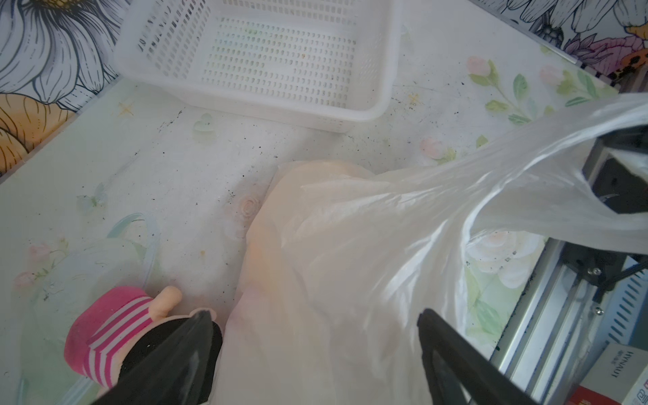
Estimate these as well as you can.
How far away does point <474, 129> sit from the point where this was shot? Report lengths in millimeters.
385 millimeters
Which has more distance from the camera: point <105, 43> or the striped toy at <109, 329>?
point <105, 43>
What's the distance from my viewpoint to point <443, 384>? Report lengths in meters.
0.079 meters
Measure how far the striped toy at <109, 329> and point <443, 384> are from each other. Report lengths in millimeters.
323 millimeters
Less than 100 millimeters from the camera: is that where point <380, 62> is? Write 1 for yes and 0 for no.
0
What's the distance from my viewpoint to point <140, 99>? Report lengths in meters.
0.388 meters
